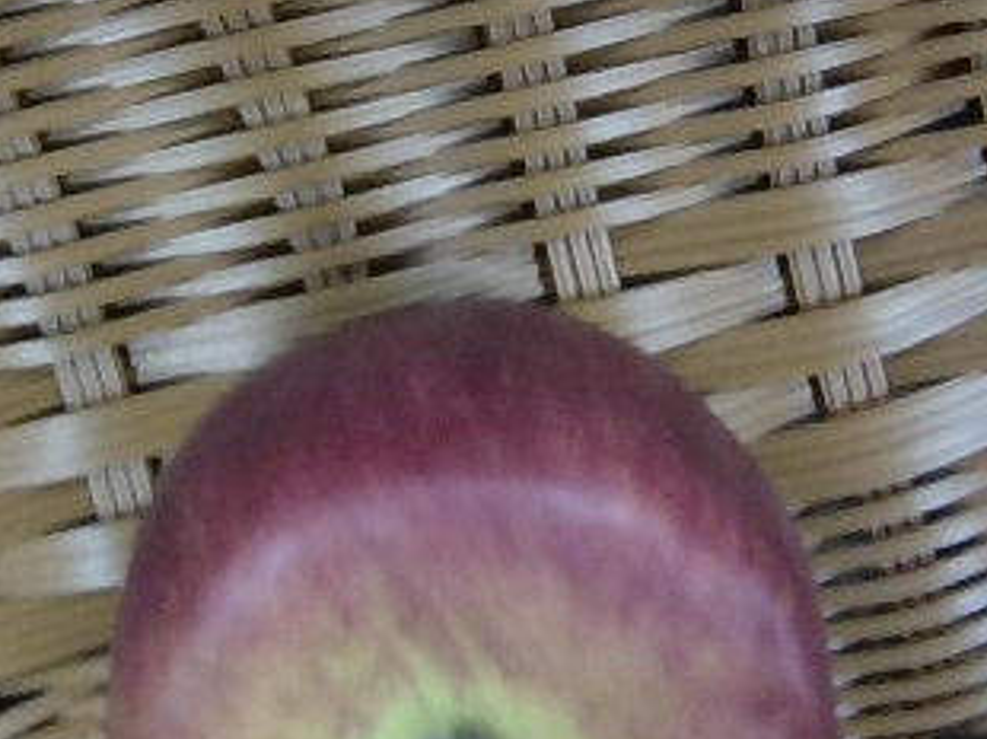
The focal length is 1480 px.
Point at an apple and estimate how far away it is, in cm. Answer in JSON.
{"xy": [469, 724], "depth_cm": 13.1}
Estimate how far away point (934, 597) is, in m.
0.207
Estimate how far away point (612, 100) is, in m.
0.189
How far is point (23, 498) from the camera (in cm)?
19.7
